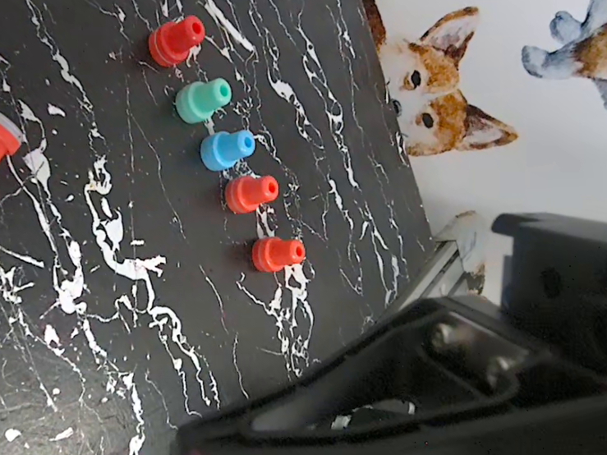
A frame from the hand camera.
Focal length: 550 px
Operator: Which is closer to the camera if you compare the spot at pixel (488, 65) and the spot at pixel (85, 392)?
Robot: The spot at pixel (85, 392)
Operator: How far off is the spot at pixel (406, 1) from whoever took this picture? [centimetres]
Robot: 64.8 cm
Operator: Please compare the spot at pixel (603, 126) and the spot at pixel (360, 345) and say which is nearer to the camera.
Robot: The spot at pixel (360, 345)
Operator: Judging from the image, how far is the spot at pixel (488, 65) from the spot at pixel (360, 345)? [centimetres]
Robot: 54.8 cm
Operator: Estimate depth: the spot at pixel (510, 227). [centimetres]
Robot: 15.2 cm
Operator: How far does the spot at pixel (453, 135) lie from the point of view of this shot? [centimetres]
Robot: 67.7 cm
